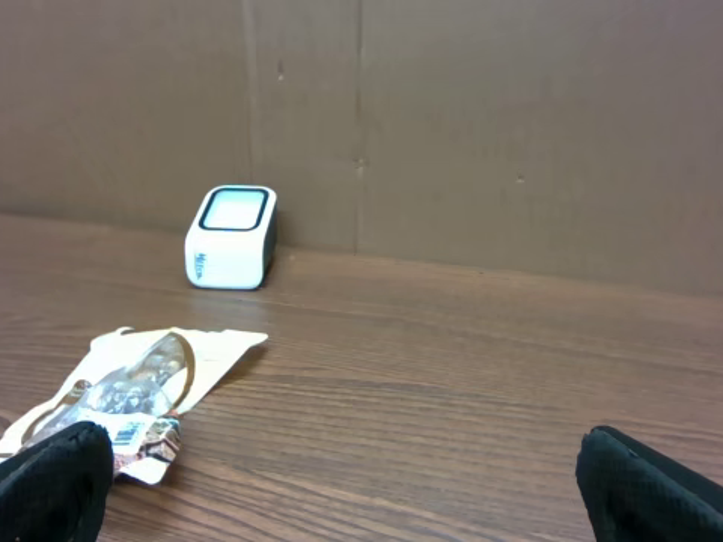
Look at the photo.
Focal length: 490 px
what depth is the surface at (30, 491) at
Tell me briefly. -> The distance from the camera to the surface at (30, 491) is 0.071 metres.
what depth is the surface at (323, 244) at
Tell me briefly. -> The distance from the camera to the surface at (323, 244) is 0.677 metres.
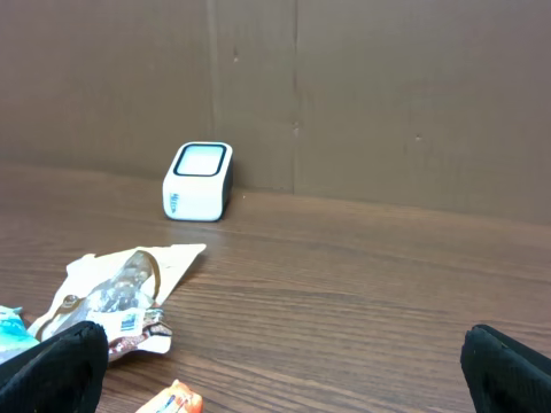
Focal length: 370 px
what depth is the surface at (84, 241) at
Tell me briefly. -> The distance from the camera to the surface at (84, 241) is 0.515 metres.
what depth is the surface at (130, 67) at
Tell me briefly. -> The distance from the camera to the surface at (130, 67) is 0.661 metres.
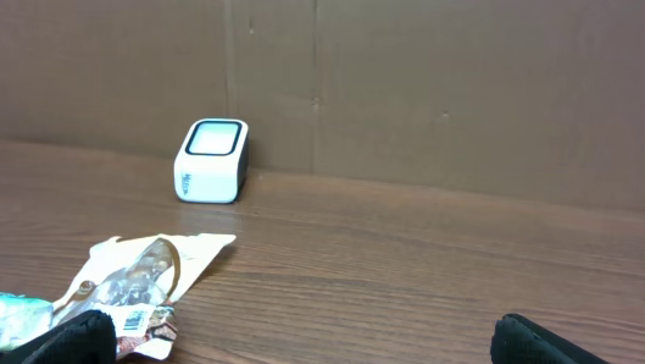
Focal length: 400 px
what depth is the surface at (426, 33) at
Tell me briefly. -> The distance from the camera to the surface at (426, 33) is 0.544 metres.
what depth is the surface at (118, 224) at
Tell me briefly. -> The distance from the camera to the surface at (118, 224) is 0.498 metres.
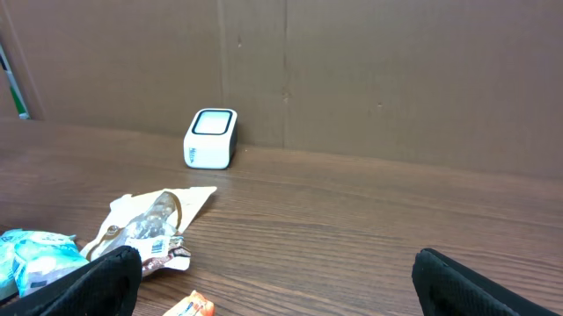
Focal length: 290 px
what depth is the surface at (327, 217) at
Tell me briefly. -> The distance from the camera to the surface at (327, 217) is 0.427 metres.
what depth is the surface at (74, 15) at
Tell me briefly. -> The distance from the camera to the surface at (74, 15) is 0.675 metres.
